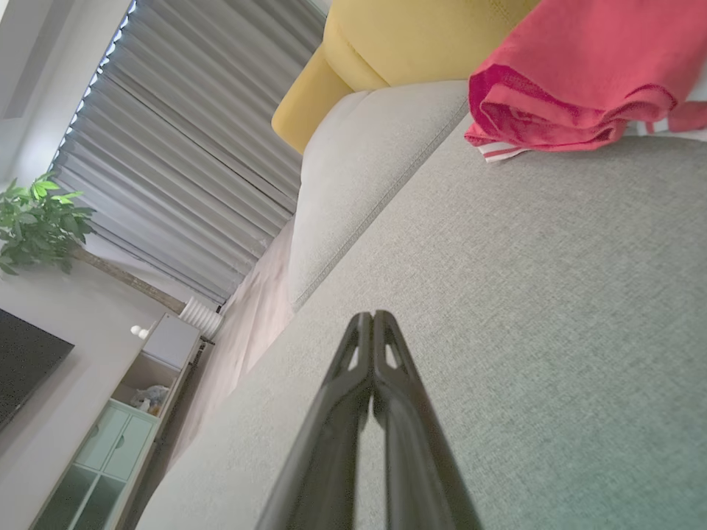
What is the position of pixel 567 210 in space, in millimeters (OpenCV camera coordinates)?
(117, -30, 195)

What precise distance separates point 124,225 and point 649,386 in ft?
14.341

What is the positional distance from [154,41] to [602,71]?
3.917 m

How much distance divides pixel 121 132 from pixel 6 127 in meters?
0.836

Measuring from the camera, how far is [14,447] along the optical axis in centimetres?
190.3

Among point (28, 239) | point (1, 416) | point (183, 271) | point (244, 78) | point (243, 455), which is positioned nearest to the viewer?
point (243, 455)

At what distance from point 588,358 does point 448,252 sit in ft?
0.418

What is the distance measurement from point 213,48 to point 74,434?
3109 mm

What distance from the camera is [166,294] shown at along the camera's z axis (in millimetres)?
3381

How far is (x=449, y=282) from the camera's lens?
23.6 cm

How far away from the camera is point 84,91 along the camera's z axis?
323.4 cm

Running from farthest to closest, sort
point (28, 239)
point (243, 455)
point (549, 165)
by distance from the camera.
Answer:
point (28, 239)
point (243, 455)
point (549, 165)

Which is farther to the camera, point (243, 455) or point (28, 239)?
point (28, 239)

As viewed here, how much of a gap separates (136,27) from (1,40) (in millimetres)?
954

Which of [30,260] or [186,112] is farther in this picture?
[186,112]

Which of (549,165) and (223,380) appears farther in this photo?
(223,380)

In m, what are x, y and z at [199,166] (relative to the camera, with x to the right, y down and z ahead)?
(-1.468, -0.932, 3.585)

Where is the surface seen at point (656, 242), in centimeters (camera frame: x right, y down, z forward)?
(12.9, -1.0, 14.8)

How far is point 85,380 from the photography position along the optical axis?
2473 millimetres

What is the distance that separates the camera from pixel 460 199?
0.952ft

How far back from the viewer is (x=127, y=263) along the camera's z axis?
371.8 centimetres

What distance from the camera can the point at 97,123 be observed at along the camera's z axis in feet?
11.075

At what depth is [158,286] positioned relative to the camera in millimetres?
3682
